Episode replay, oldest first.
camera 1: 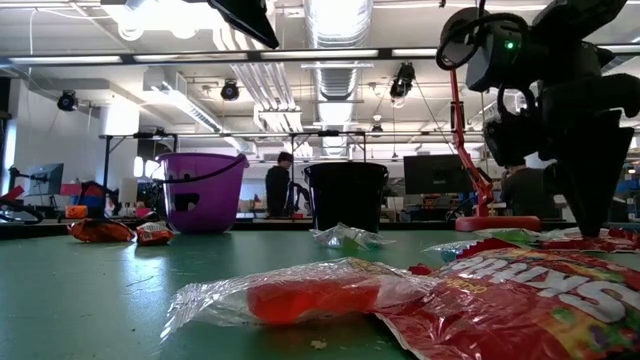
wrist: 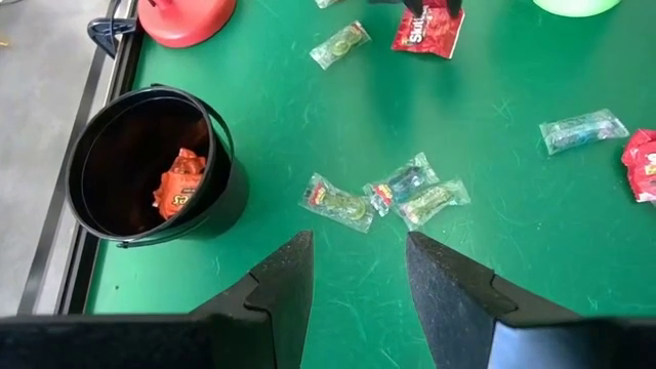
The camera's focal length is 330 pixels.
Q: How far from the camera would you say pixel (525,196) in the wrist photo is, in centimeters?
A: Measured from the camera, pixel (525,196) in the wrist photo is 33.2 cm away.
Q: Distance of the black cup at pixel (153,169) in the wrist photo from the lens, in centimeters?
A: The black cup at pixel (153,169) in the wrist photo is at a depth of 38.4 cm.
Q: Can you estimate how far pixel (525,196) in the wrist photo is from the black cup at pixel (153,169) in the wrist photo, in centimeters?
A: The Euclidean distance from the black cup at pixel (153,169) in the wrist photo to pixel (525,196) in the wrist photo measures 40.6 cm.
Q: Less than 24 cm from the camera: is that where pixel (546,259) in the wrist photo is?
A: nope
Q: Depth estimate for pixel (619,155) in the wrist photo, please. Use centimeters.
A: Seen from the camera, pixel (619,155) in the wrist photo lies at a depth of 32.7 cm.
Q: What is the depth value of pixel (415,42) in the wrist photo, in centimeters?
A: Along the camera's viewing axis, pixel (415,42) in the wrist photo is 40.6 cm out.
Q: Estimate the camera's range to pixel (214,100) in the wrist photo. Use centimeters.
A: The z-distance from the camera to pixel (214,100) in the wrist photo is 43.9 cm.
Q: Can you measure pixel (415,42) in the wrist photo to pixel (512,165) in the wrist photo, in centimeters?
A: Pixel (415,42) in the wrist photo and pixel (512,165) in the wrist photo sit about 18.8 cm from each other.
